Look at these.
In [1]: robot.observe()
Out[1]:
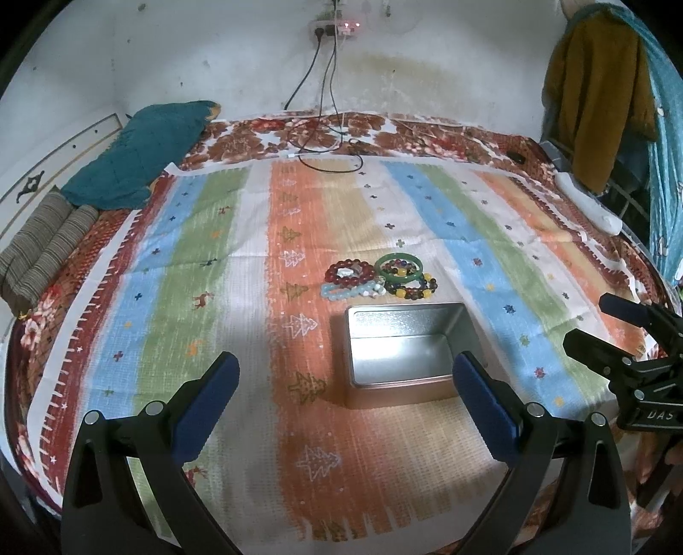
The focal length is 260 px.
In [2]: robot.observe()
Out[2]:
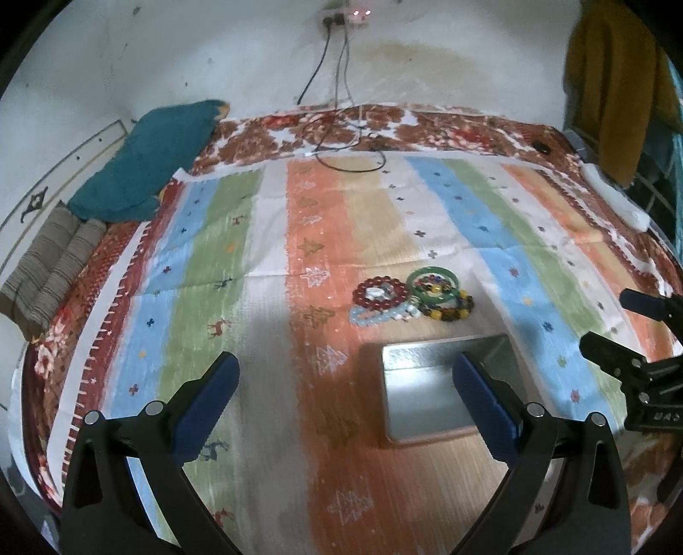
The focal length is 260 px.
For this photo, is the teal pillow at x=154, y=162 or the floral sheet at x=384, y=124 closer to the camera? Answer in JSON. {"estimate": "teal pillow"}
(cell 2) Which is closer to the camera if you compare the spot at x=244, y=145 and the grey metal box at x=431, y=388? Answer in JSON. {"estimate": "grey metal box at x=431, y=388"}
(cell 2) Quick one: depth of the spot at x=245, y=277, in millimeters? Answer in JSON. {"estimate_mm": 374}
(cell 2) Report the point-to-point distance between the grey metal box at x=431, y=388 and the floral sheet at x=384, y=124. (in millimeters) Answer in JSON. {"estimate_mm": 848}
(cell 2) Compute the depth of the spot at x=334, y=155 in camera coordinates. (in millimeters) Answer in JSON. {"estimate_mm": 657}
